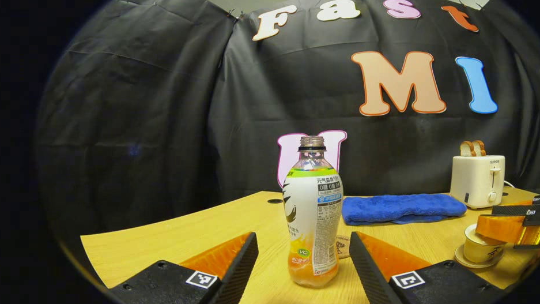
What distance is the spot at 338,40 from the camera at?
Approximately 61.0 cm
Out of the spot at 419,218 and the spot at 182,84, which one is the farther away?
The spot at 182,84
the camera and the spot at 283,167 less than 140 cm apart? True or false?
True
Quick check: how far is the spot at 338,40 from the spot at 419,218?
Approximately 78.6 cm
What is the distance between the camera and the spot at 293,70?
Approximately 72.1 cm
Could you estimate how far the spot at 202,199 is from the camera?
Approximately 82.6 cm
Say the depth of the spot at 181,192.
Approximately 76.7 cm
